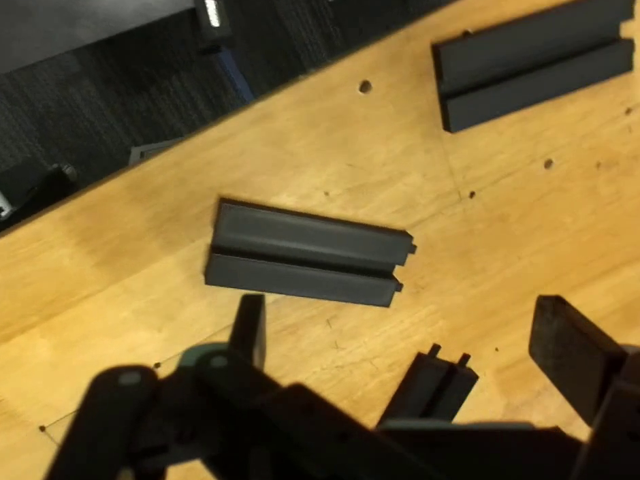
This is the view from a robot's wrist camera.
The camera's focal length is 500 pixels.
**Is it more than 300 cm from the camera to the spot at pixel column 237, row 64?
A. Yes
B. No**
B. No

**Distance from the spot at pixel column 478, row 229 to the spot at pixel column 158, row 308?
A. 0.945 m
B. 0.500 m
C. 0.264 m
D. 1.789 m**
C. 0.264 m

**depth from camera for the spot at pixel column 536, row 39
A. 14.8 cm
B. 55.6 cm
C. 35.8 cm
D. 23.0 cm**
C. 35.8 cm

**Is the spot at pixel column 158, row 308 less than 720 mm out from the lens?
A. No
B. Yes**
B. Yes

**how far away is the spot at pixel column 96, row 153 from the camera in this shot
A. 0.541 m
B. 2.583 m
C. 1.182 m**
C. 1.182 m

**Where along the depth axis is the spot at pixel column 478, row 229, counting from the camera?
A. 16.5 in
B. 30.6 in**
A. 16.5 in

